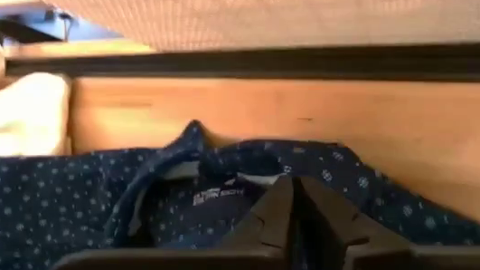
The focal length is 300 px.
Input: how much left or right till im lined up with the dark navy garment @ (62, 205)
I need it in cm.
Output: left: 20.5
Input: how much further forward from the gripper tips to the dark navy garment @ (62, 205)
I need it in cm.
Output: 13.8
